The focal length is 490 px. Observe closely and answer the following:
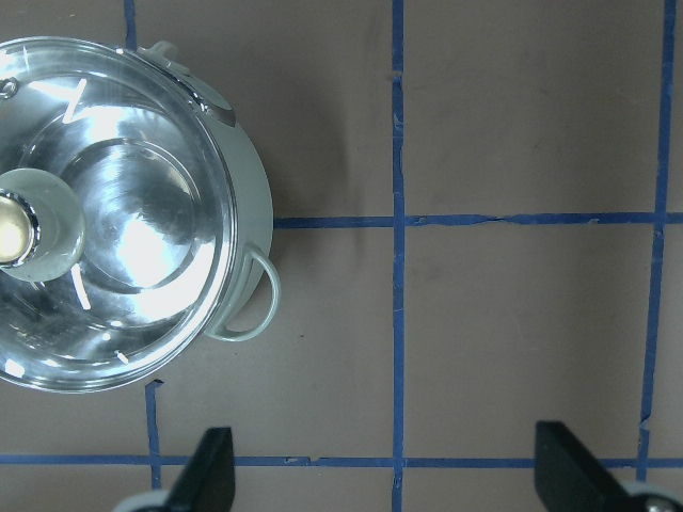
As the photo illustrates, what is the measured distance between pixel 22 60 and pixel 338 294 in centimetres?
30.3

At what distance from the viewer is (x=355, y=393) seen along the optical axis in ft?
1.575

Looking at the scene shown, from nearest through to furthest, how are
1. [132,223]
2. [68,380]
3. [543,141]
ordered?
1. [68,380]
2. [132,223]
3. [543,141]

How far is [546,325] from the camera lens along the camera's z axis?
18.28 inches

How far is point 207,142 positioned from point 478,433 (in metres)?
0.366

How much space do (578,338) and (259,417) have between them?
0.316m

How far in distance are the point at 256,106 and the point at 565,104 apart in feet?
0.909

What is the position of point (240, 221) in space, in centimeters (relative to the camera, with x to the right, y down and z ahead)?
(-7.5, -2.2, 34.3)

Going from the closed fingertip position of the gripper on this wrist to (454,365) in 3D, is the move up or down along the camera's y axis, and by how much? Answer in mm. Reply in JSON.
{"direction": "down", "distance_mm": 48}

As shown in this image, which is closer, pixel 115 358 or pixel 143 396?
pixel 115 358

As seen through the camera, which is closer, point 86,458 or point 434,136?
point 434,136

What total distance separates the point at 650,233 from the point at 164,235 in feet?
1.419

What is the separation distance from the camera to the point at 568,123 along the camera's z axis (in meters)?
0.441

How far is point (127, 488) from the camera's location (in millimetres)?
502

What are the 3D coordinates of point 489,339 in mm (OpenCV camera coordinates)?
(134, 83, 468)

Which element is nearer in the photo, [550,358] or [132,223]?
[132,223]

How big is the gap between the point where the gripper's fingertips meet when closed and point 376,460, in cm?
35.9

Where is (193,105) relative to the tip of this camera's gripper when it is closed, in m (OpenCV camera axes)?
(-0.115, -0.160, 0.174)

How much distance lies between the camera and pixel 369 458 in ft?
1.600

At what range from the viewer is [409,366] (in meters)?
0.475

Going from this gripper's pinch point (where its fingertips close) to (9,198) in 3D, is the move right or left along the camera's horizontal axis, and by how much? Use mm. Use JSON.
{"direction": "left", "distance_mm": 201}

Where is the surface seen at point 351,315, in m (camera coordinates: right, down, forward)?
(0.004, 0.060, 0.471)

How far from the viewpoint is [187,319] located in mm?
343

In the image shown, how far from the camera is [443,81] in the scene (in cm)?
44.1

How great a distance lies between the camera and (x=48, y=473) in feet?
1.653

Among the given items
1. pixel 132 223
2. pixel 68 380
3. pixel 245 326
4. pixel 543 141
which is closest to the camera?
pixel 68 380

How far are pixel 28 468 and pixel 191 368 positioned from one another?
0.208 meters
